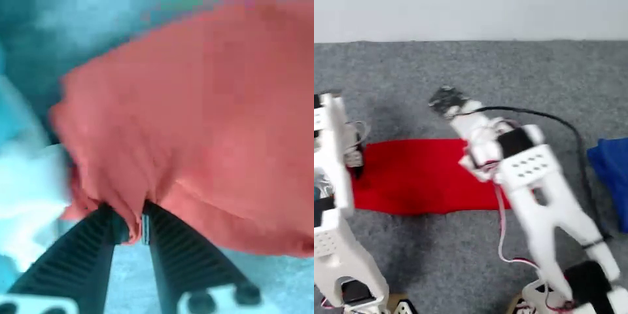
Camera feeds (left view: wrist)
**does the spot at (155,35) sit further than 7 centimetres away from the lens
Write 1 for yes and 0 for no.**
1

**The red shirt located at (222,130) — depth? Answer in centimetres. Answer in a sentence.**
The distance between the lens and the red shirt located at (222,130) is 14.3 centimetres.

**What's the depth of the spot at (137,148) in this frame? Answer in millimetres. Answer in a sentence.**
The spot at (137,148) appears at a camera distance of 140 millimetres.

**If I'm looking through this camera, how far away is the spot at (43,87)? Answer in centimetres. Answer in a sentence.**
The spot at (43,87) lies at roughly 13.5 centimetres from the camera.

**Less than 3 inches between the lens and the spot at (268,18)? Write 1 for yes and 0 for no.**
0

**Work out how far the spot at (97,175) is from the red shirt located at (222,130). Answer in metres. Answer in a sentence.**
The distance separating the spot at (97,175) and the red shirt located at (222,130) is roughly 0.063 metres.

